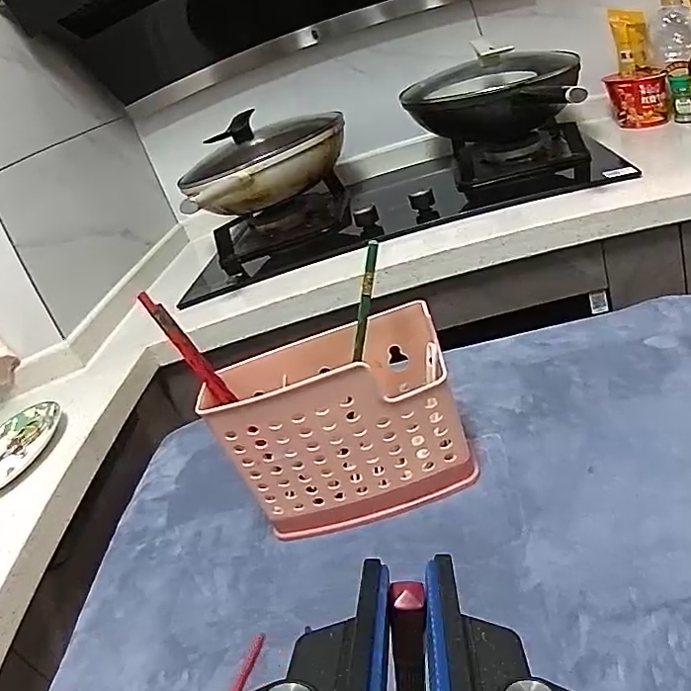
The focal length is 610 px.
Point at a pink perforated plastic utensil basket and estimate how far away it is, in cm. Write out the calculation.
Pixel: (331, 439)
Edges: (235, 466), (449, 391)
Apparent span = sqrt((449 - 235)**2 + (466 - 391)**2) = 227 px
True span ~ 17.8 cm
Depth = focal length * true span / apparent span = 610 * 17.8 / 227 = 47.8 cm
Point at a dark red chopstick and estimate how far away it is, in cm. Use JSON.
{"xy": [177, 337], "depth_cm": 46.4}
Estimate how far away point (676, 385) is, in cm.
51.7
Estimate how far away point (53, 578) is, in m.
0.577
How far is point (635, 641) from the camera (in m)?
0.349
